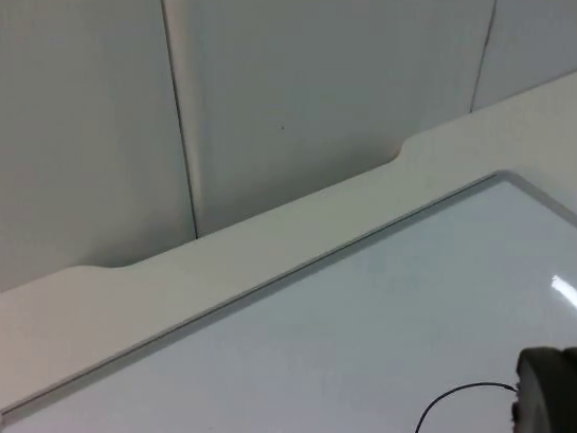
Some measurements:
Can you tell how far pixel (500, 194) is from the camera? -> 71.6 cm
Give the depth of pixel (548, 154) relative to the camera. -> 78.9 cm
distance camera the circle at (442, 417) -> 50.8 cm
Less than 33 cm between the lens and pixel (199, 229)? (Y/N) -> N
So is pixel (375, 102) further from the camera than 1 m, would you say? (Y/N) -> N
